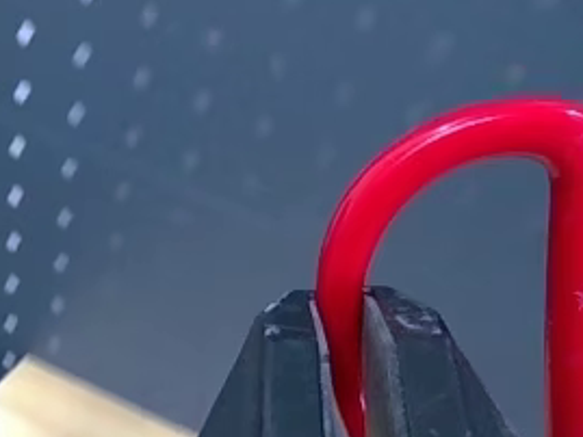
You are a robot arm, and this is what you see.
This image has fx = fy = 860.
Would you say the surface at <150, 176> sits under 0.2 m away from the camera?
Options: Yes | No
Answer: No
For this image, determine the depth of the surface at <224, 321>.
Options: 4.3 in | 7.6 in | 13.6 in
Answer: 13.6 in
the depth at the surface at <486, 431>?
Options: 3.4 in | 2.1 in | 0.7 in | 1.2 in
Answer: 3.4 in
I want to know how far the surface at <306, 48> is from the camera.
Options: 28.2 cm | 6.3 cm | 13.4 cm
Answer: 28.2 cm
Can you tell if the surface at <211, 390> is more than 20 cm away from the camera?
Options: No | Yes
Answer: Yes
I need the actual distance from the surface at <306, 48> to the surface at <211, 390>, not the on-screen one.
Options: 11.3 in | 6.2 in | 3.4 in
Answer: 6.2 in
